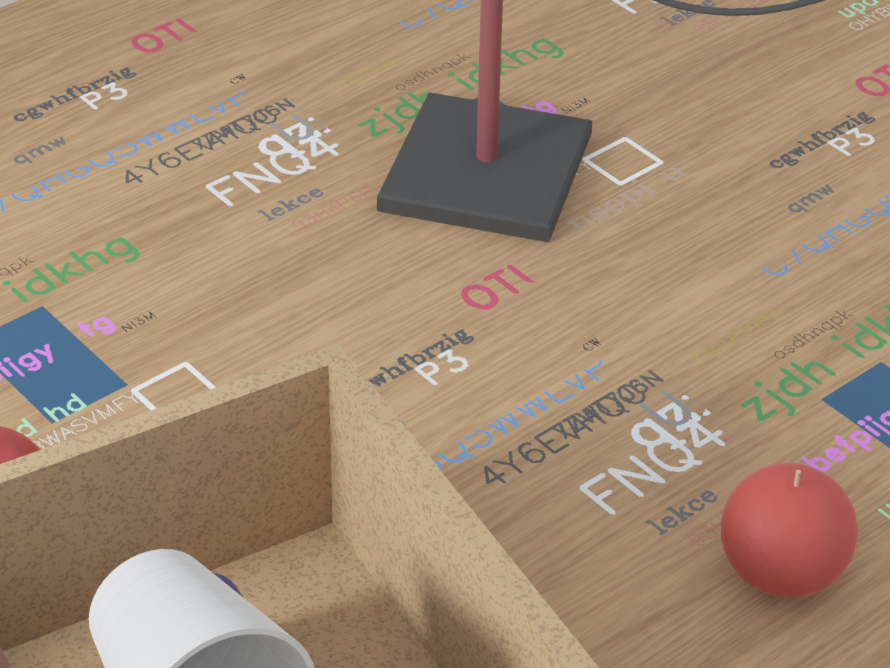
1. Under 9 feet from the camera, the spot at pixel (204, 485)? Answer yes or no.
yes
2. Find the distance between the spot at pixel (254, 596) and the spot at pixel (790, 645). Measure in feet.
0.9 feet
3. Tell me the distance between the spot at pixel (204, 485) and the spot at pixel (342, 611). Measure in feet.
0.3 feet
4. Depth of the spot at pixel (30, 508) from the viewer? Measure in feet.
3.7 feet
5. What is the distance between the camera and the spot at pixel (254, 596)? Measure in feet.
4.0 feet
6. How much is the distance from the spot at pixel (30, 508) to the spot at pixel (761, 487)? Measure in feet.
1.2 feet
